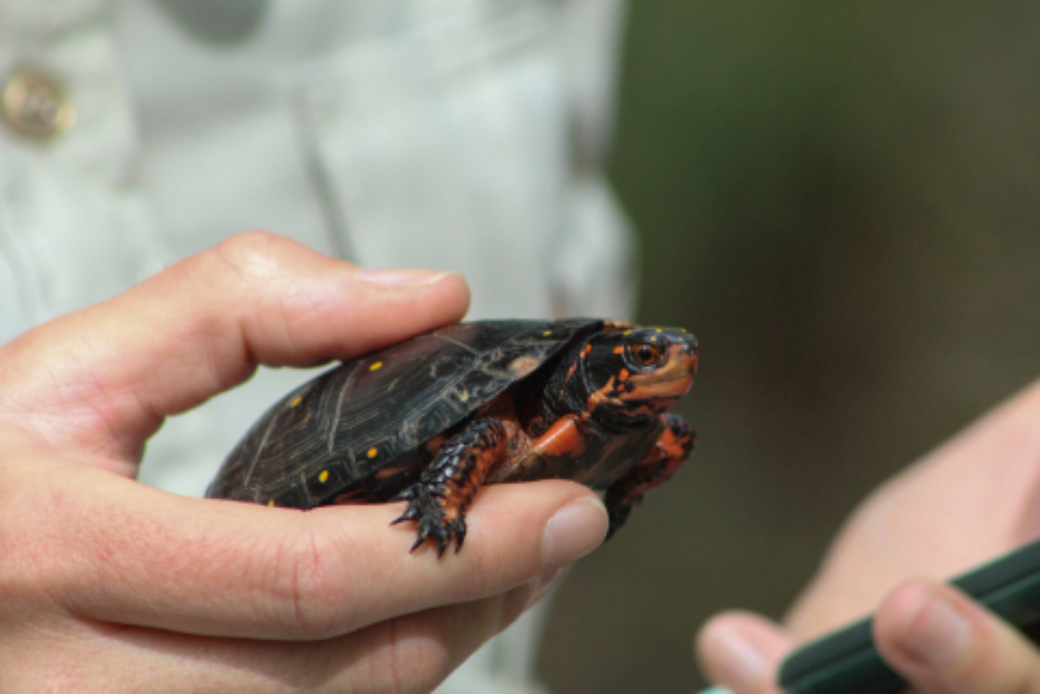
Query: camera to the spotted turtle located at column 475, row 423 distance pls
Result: about 173 mm
